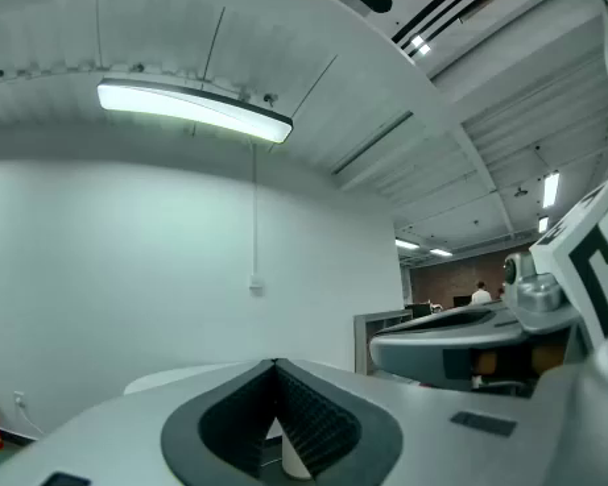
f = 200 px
Say the depth of the point at <223, 165>. Answer in m. -> 1.56 m.
please estimate depth for the point at <297, 160>
Answer in m. -> Looks like 2.02 m.
what is distance of the point at <197, 144> to the camera
Answer in m. -> Depth: 1.48 m.
